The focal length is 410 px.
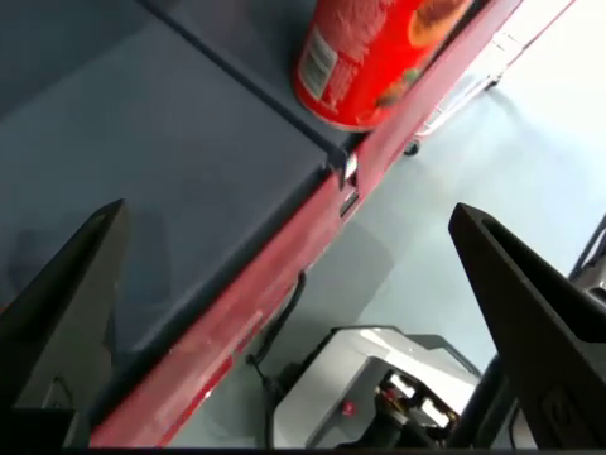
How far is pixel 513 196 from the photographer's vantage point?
1596mm

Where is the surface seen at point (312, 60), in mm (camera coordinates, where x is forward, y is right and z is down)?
(226, 4, -89)

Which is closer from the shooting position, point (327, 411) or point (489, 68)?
point (327, 411)

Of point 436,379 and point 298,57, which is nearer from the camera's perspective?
point 298,57

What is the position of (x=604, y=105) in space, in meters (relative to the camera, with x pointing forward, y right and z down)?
(1.913, 1.266, -0.516)

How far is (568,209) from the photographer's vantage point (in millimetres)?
1640

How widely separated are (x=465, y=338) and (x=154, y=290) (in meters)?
1.307

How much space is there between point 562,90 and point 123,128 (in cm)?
211.7

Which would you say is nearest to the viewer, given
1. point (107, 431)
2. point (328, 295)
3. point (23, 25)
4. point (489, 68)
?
point (107, 431)

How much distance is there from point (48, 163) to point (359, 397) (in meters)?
0.867

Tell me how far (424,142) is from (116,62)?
1.456m

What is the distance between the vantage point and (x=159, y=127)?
221 millimetres

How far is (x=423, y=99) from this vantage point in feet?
0.976

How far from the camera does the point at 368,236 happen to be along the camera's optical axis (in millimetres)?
1339

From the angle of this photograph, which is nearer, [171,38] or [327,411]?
[171,38]

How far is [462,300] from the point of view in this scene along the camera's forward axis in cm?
137.0

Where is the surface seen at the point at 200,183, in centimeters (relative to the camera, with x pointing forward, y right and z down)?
(21.3, -5.4, -2.2)

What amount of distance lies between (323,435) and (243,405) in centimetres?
22.1

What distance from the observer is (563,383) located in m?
0.088

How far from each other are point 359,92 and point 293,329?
3.232 ft

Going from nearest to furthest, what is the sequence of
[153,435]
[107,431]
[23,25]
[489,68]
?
1. [107,431]
2. [153,435]
3. [23,25]
4. [489,68]

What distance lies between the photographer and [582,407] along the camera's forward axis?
3.28 inches

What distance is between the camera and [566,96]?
1.881 m
